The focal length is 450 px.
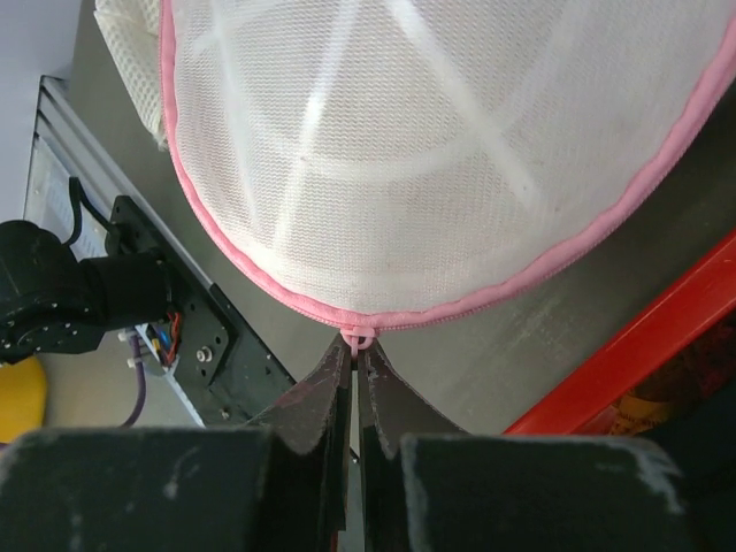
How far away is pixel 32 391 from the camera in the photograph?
60.9cm

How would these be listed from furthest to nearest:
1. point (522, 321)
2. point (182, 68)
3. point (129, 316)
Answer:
point (129, 316), point (522, 321), point (182, 68)

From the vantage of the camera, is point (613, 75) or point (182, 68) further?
point (182, 68)

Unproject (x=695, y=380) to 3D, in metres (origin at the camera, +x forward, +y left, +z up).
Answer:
(0.145, -0.107, -0.033)

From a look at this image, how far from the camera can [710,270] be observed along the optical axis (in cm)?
11.5

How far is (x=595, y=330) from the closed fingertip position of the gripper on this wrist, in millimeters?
123

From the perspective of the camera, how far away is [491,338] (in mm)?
238

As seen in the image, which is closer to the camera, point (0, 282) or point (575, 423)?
point (575, 423)

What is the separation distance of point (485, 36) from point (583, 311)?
157 millimetres

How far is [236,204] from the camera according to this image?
12.0 centimetres

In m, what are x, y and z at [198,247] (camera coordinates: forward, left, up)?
(0.382, 0.144, 0.027)

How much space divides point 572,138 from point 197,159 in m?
0.093

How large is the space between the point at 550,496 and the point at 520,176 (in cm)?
7.8

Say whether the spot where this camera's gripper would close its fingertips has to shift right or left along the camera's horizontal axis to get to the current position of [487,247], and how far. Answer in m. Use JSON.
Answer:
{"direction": "right", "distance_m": 0.031}

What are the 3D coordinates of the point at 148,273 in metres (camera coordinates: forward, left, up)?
(0.378, 0.184, 0.006)

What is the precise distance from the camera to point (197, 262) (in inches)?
15.22

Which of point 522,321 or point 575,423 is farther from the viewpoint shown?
point 522,321

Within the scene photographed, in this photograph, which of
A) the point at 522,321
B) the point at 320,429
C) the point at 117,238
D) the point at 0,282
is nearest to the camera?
the point at 320,429

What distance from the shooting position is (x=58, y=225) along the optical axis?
21.16 inches

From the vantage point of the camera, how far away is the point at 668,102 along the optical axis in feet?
0.293

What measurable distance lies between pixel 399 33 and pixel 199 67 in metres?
0.054

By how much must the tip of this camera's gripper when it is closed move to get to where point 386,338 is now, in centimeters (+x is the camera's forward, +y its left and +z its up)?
(12.9, -1.5, -1.6)

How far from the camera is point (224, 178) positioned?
11.9cm

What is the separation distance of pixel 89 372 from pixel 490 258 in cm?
58.8

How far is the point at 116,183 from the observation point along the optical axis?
0.445m

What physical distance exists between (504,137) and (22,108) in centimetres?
62.8

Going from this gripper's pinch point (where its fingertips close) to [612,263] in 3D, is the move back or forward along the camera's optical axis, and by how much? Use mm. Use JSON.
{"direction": "forward", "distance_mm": 50}
